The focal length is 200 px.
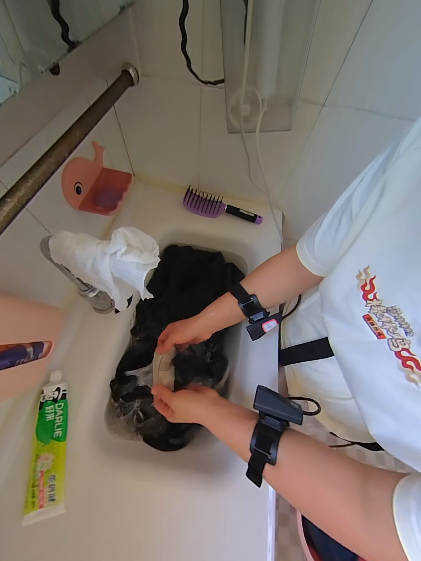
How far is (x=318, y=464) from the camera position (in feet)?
0.810

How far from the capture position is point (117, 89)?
337 millimetres

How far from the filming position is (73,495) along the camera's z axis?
32.1cm

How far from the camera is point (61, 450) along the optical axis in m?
0.337

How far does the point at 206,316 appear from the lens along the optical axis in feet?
1.289

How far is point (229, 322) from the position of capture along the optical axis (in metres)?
0.394

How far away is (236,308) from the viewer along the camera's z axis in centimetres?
37.8

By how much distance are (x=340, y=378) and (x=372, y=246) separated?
23.8cm

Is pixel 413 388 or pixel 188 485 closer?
pixel 413 388

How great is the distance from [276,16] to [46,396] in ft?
2.217

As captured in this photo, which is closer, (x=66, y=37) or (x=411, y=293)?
(x=411, y=293)

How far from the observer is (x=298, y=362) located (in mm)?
403

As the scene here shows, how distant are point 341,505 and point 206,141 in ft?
2.535

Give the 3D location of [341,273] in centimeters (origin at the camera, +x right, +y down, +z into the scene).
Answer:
(17.0, -1.0, 26.3)

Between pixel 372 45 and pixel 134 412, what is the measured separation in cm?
79.1

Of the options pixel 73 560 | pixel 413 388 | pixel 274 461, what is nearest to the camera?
pixel 413 388

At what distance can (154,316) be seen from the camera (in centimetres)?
51.2

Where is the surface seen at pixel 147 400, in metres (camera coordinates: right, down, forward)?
(-0.134, 0.255, 0.430)

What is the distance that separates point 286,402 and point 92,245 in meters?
0.346

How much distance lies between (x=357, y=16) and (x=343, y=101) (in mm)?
121

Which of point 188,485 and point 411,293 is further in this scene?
point 188,485

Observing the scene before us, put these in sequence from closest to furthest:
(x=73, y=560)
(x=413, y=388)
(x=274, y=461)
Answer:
(x=413, y=388) < (x=274, y=461) < (x=73, y=560)

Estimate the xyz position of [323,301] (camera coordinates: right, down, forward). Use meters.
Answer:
(0.173, 0.032, 0.308)
